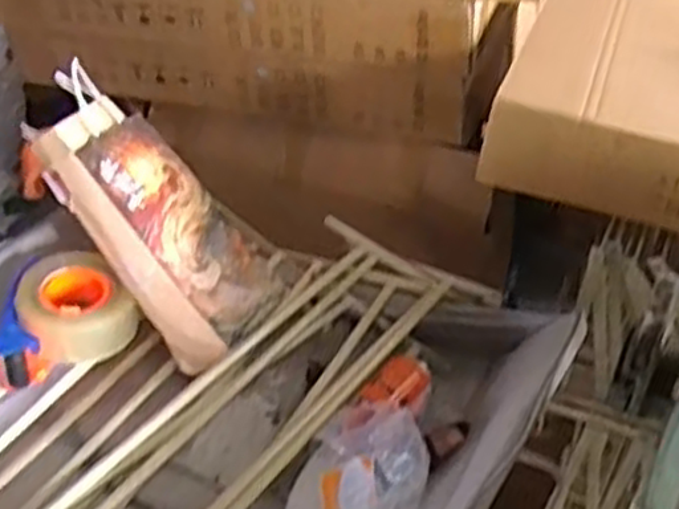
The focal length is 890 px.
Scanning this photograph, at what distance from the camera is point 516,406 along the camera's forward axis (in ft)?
2.820

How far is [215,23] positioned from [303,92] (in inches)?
6.48

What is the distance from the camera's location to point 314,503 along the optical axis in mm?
882

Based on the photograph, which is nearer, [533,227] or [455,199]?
[455,199]

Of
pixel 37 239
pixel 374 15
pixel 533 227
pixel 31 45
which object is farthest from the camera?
pixel 533 227

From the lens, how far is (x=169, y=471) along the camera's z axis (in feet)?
3.113

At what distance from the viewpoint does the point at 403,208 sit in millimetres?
1429

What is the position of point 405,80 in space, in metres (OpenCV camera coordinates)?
(0.097, -0.257, 1.313)

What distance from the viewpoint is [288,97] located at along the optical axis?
4.533ft

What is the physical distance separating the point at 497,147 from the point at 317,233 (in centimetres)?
54.1

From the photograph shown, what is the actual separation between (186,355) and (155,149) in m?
0.240

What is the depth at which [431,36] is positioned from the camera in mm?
1234

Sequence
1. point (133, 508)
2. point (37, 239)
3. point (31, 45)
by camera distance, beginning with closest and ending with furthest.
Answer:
point (133, 508)
point (37, 239)
point (31, 45)

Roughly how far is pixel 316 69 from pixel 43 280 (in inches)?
21.24

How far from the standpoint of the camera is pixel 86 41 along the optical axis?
1.433 metres

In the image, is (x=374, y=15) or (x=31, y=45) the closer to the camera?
(x=374, y=15)

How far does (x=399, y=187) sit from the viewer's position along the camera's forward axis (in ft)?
4.641

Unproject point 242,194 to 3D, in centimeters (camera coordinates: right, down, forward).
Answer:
(-17.1, -10.6, 157.7)

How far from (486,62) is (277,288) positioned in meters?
0.534

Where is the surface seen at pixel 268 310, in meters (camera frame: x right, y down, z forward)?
(-0.083, 0.066, 1.054)

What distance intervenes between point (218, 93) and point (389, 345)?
1.923 ft

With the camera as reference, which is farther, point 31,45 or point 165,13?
point 31,45

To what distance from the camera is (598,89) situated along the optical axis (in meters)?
1.087
